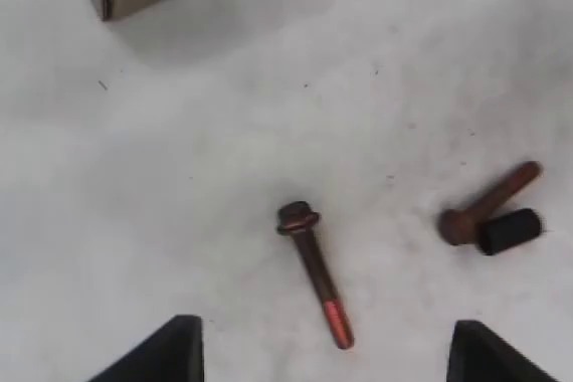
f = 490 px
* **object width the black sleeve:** 0.7 in
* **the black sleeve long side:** 1.5 in
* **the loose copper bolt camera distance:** 9.0 in
